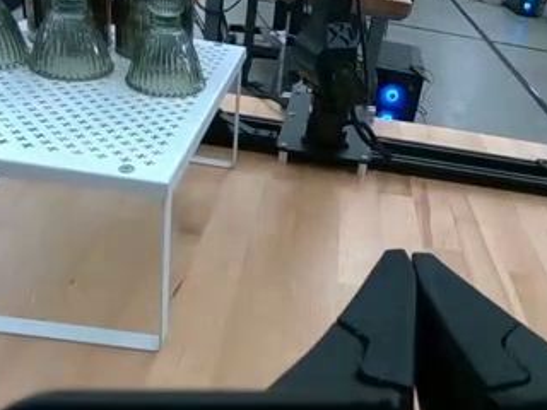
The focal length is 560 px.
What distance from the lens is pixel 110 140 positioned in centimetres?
41.4

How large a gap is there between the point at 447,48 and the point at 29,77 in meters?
4.389

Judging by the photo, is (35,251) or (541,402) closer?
(541,402)

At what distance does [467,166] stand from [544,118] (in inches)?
117.96

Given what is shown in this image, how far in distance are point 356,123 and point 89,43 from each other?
0.363 metres

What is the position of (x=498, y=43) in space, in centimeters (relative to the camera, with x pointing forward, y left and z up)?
(468.5, -201.5, 145.3)

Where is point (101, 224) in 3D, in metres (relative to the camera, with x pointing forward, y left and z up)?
(0.587, 0.167, -0.019)

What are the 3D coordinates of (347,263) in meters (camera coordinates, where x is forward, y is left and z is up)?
(0.565, -0.077, -0.060)

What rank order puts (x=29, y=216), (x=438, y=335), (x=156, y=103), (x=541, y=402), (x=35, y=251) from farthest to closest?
1. (x=29, y=216)
2. (x=35, y=251)
3. (x=156, y=103)
4. (x=438, y=335)
5. (x=541, y=402)

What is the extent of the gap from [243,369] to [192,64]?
10.27 inches

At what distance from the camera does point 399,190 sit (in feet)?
2.300

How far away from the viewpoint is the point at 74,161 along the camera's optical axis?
38.2 cm

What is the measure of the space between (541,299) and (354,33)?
14.83 inches

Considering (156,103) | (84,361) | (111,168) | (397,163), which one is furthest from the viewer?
(397,163)

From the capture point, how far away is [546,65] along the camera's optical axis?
435.7cm

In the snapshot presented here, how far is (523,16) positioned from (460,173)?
5.765 meters

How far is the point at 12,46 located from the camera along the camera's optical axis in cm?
50.3

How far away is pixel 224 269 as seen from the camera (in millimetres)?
545

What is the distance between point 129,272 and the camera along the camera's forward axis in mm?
530

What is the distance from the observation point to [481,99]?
11.394 ft

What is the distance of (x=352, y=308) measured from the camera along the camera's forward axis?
8.0 centimetres

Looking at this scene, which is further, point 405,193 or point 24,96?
point 405,193

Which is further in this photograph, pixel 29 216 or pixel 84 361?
pixel 29 216
